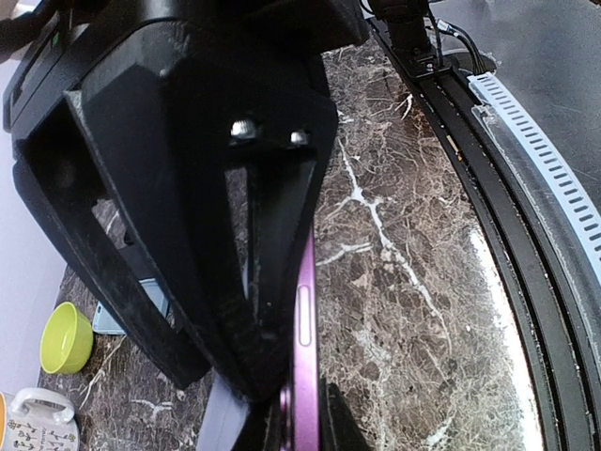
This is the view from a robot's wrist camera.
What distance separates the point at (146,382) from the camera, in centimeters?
Depth: 32.3 cm.
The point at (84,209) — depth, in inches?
About 2.7 in.
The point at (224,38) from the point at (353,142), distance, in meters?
Just about 0.371 m.
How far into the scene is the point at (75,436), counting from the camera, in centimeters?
Its depth is about 30.0 cm.
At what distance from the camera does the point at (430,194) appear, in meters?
0.310 m from the camera.
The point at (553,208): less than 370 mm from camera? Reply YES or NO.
YES
